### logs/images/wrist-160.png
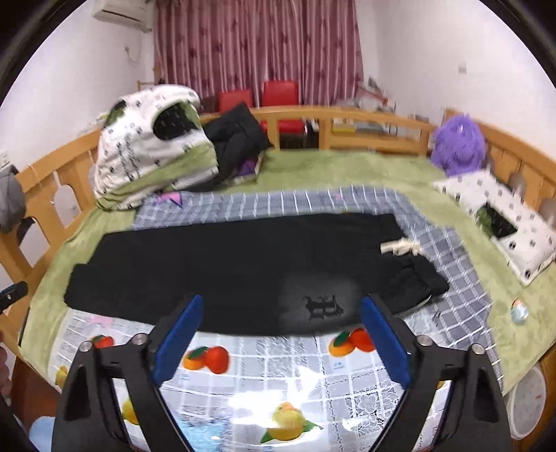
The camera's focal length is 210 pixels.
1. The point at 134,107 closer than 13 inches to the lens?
no
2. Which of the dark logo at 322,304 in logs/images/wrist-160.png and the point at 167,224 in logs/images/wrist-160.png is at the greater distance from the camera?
the point at 167,224 in logs/images/wrist-160.png
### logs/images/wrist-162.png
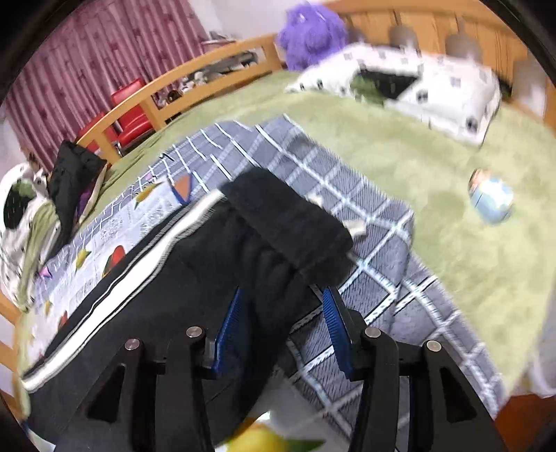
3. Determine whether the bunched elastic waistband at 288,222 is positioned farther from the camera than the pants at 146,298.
no
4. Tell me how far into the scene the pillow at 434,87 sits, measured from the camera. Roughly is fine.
approx. 12 inches
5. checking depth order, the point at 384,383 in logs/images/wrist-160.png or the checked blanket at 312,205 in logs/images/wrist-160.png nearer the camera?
the point at 384,383 in logs/images/wrist-160.png
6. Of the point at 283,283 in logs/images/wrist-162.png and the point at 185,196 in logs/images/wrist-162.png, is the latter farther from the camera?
yes
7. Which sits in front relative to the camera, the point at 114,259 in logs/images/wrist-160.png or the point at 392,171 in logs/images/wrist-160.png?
the point at 114,259 in logs/images/wrist-160.png
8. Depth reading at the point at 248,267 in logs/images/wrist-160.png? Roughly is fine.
approx. 17 inches
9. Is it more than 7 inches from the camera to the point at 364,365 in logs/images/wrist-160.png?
yes
